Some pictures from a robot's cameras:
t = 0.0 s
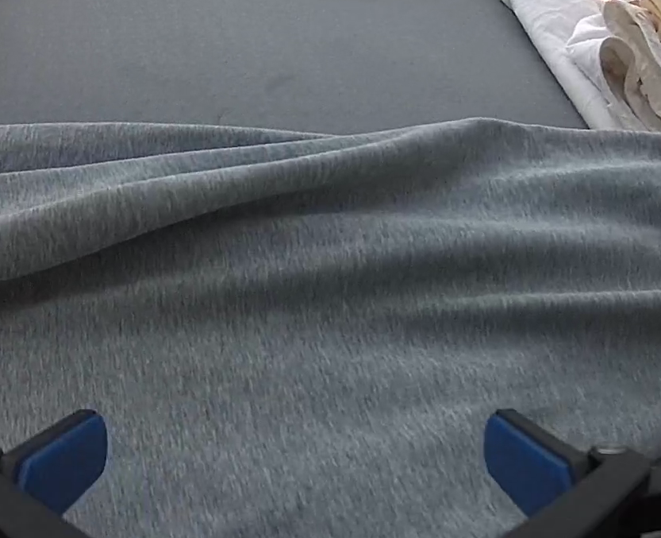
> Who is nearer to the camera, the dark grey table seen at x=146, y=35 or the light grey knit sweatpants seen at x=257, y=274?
The light grey knit sweatpants
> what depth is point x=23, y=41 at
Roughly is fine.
14 in
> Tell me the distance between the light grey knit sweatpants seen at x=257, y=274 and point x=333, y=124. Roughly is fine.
5 in
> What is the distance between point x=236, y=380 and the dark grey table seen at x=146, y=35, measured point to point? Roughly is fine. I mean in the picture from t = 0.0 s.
11 in
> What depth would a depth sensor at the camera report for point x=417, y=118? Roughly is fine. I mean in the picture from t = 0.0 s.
15 in
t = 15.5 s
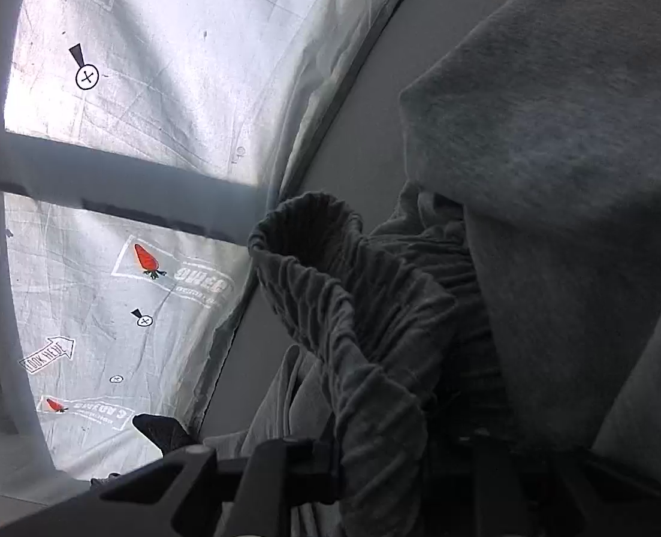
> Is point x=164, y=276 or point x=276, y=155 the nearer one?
Point x=276, y=155
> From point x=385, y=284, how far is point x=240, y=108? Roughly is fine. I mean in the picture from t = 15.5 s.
15 in
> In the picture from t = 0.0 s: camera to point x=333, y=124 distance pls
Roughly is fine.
14 in
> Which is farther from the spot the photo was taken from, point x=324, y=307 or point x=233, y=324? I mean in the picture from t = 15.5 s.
Point x=233, y=324
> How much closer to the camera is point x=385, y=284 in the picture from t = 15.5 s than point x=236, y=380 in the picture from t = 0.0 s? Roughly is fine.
4 in
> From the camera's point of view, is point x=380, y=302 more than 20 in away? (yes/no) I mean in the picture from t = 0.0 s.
No
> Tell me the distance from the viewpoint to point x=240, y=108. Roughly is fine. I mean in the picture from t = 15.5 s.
18 in
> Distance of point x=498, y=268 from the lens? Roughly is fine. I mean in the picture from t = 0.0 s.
11 in
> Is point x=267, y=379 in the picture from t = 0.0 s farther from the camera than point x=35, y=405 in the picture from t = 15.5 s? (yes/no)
No
